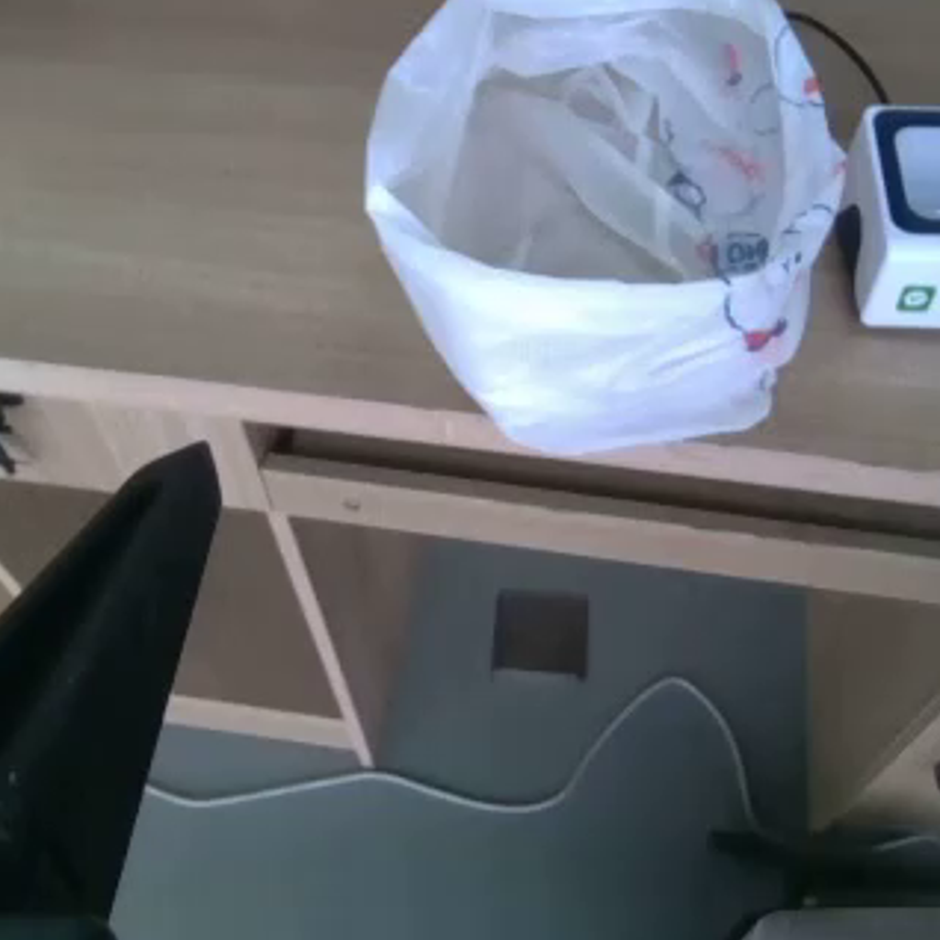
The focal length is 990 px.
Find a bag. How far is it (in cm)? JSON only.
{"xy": [607, 155], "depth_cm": 59.1}
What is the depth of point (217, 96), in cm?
64.3
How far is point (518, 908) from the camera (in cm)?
102.6
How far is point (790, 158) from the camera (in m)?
0.51
